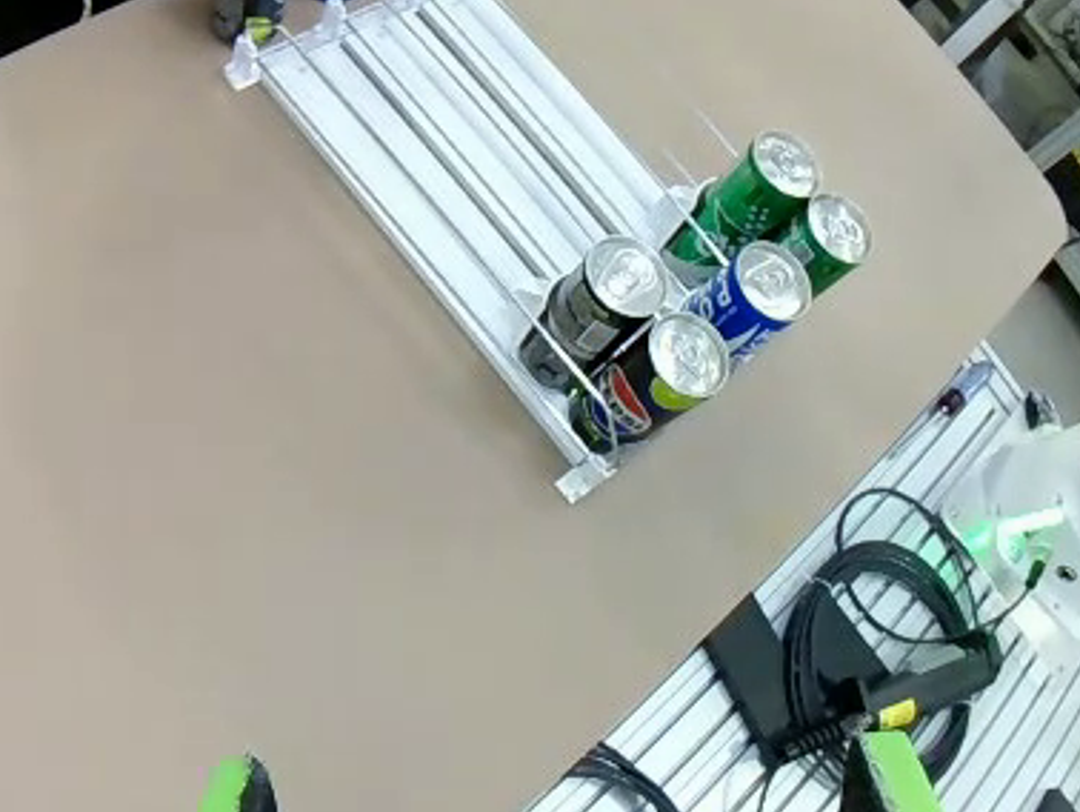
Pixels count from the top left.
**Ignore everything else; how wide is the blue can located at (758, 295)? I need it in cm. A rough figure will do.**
6

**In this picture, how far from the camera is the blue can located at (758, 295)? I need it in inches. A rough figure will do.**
23

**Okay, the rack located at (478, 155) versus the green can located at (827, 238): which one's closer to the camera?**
green can

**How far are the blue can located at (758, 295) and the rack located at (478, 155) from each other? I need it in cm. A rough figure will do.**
24

